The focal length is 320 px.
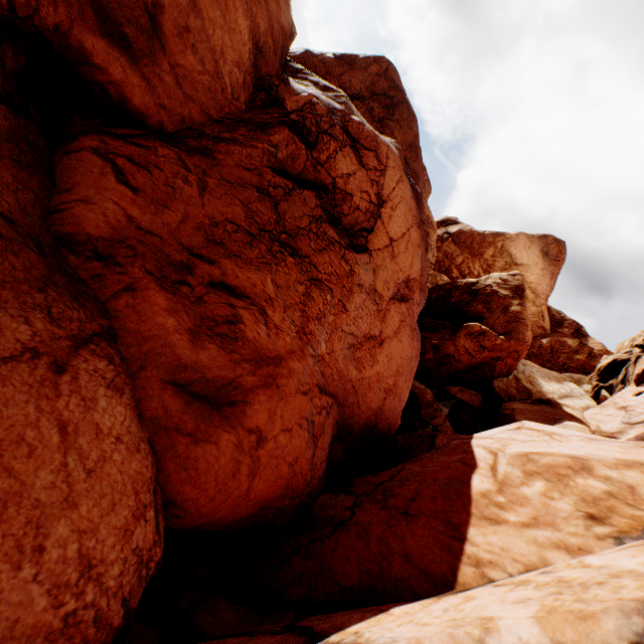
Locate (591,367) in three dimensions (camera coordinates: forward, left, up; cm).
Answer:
(3866, -3231, -550)

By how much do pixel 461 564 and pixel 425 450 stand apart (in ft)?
16.7

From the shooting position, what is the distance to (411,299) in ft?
49.5

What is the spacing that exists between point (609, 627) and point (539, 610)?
67cm

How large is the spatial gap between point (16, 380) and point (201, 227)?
4.97m

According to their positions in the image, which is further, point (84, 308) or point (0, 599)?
point (84, 308)

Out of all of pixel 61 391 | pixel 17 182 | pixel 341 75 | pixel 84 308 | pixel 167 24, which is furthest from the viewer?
pixel 341 75

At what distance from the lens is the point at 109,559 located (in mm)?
4141

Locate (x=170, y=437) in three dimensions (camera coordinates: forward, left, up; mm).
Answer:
(5387, 2533, -1927)

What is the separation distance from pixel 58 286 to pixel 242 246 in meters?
3.99

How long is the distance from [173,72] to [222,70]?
193cm

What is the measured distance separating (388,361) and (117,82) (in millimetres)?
11975

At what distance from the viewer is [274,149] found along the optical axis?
11422mm

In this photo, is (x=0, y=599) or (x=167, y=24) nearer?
(x=0, y=599)

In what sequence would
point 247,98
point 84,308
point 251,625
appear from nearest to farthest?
point 84,308
point 251,625
point 247,98

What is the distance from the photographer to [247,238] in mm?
8516

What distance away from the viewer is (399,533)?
711 cm

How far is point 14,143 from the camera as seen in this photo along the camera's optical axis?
6410 mm

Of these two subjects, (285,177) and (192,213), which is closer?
(192,213)

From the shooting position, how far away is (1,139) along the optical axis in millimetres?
6168

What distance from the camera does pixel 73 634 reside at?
3.67 metres

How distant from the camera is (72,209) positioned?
6227mm

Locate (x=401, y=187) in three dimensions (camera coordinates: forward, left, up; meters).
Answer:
(14.48, -3.60, 6.04)
